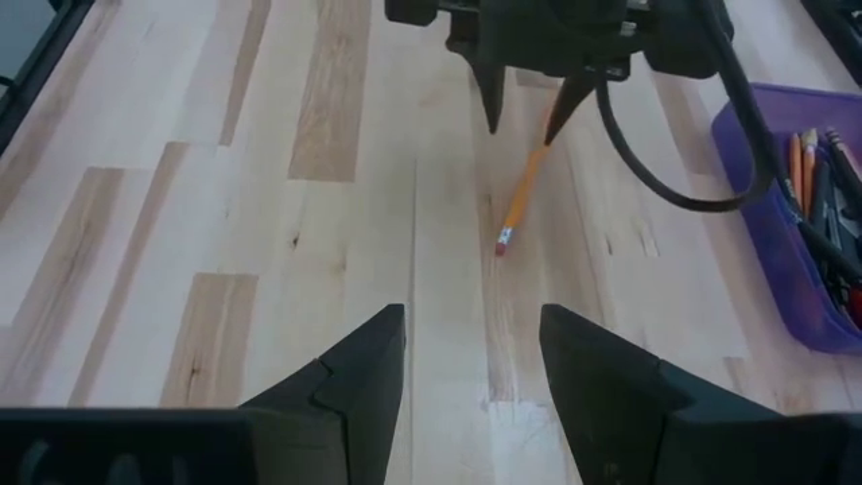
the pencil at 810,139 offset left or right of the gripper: Right 0.313m
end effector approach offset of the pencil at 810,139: 0.287m
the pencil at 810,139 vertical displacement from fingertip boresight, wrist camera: Up 0.011m
